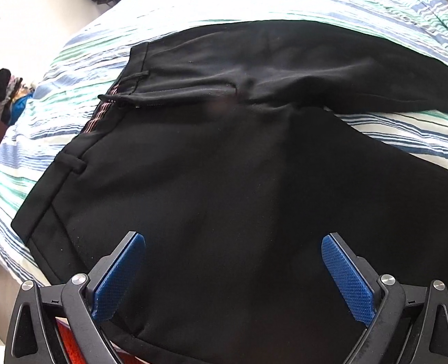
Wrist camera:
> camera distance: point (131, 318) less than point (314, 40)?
Yes
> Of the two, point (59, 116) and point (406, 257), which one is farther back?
Point (59, 116)
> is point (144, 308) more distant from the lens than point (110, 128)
No
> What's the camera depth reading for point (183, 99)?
19.4 cm
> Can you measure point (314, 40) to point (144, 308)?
36.0 cm
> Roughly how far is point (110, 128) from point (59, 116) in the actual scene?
14.7 cm
